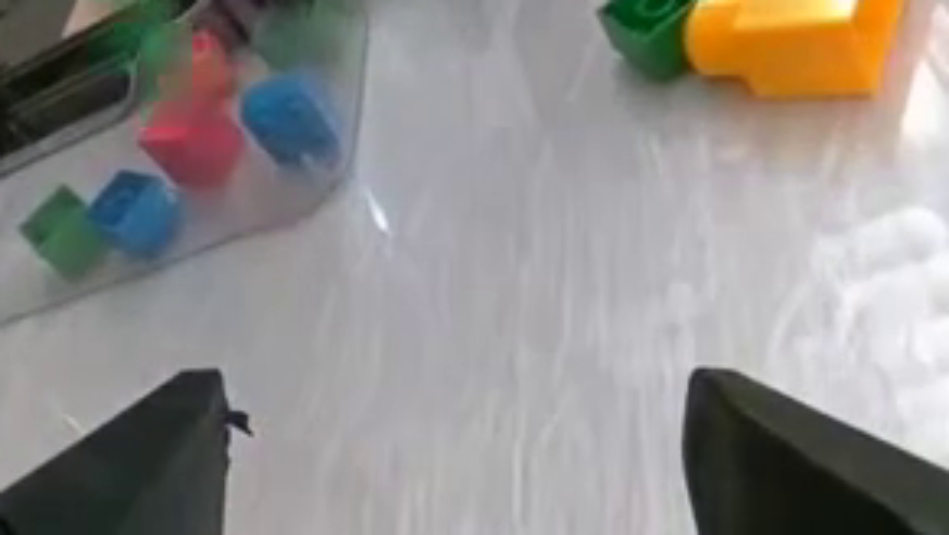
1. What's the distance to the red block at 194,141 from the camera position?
Around 43.5 centimeters.
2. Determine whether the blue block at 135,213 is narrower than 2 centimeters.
Nope
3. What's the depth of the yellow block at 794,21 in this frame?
I'd estimate 32.6 centimeters.
